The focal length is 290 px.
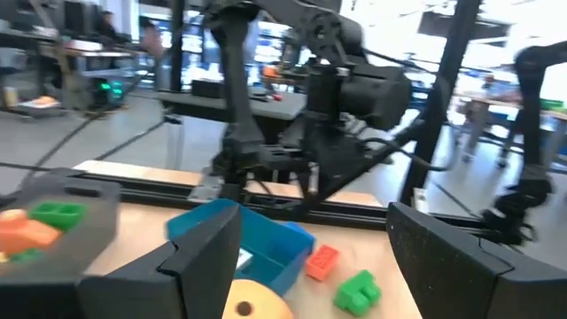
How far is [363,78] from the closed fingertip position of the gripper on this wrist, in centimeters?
28.4

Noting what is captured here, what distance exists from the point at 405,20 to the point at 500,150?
2.33 meters

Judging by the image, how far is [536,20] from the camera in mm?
3486

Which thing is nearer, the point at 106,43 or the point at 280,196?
the point at 280,196

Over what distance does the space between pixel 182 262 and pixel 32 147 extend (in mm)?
3683

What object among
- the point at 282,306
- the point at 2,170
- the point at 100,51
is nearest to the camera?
the point at 282,306

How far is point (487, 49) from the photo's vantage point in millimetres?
3745

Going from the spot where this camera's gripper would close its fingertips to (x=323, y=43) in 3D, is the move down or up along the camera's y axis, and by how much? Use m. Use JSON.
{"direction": "up", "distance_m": 0.168}

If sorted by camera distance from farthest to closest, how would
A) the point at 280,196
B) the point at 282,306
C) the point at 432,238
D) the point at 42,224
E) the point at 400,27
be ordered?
the point at 400,27, the point at 280,196, the point at 42,224, the point at 282,306, the point at 432,238

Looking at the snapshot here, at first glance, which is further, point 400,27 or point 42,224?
point 400,27

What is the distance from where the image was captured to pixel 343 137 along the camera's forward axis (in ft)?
1.29

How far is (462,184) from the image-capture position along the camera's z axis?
10.978 feet

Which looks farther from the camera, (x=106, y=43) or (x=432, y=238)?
(x=106, y=43)

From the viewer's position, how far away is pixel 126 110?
179.81 inches

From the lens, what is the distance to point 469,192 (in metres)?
3.15

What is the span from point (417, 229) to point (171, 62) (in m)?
1.02

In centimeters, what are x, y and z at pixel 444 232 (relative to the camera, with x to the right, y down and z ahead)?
(4.3, 1.9, 7.7)

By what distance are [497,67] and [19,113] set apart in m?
6.17

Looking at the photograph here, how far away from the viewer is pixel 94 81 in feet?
12.99

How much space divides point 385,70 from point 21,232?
0.52m

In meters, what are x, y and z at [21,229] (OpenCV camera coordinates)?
(-0.359, 0.091, 0.386)

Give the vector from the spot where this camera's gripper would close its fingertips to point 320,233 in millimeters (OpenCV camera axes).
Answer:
(58, 120, 454)

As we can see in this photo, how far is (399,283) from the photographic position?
45.5 centimetres

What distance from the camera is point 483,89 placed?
386.8 centimetres

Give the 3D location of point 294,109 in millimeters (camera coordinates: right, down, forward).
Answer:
(31, -185, 1002)

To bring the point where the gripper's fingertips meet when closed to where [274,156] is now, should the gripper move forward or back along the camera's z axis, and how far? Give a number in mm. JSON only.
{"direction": "forward", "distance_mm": 294}

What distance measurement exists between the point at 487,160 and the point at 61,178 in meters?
5.27
